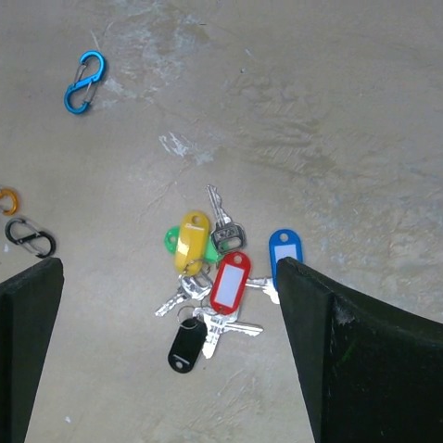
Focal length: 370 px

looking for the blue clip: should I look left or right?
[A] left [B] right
A
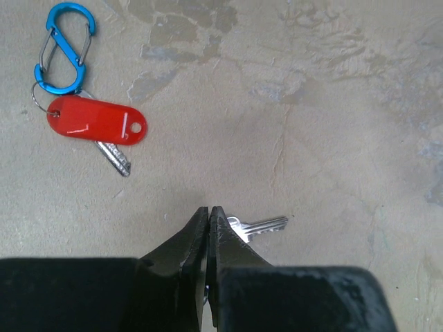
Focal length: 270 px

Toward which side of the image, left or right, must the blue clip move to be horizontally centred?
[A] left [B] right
B
